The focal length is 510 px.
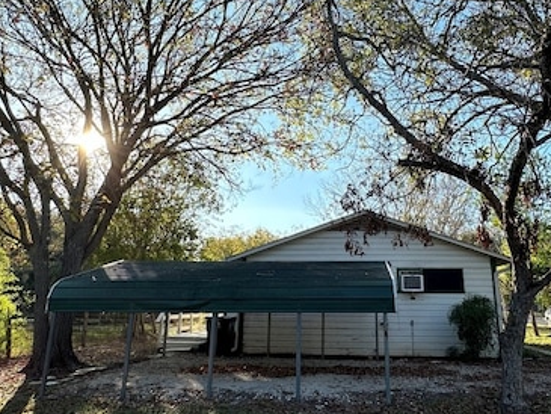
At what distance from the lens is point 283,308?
30.7ft

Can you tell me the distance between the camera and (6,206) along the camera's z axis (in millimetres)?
12485

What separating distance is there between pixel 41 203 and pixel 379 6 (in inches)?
342

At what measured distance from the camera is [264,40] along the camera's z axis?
11.8m

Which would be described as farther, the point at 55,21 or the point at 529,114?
the point at 55,21

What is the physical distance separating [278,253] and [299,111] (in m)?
4.48

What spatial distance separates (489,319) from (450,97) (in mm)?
8416

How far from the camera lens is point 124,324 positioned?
941 inches

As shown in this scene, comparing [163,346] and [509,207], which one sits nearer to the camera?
[509,207]

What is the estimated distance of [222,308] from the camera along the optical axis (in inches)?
376

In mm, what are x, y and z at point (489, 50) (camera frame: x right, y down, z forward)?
(3005, -2185, 6819)

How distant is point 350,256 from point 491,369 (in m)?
4.62

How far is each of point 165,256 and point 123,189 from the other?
352 inches

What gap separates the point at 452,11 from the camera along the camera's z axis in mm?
7256

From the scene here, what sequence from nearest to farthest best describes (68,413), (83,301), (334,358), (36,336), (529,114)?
(529,114) < (68,413) < (83,301) < (36,336) < (334,358)

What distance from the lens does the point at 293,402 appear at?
8647mm

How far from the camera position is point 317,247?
14981mm

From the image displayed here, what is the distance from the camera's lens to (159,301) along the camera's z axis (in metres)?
9.74

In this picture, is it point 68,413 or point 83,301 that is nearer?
point 68,413

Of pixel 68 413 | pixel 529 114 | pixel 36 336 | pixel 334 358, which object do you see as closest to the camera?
pixel 529 114

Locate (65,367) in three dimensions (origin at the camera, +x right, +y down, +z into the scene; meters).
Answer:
(-4.52, 3.42, 11.88)

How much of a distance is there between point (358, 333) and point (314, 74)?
24.5 feet

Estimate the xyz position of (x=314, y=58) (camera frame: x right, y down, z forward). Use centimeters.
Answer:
(88, -330, 1102)
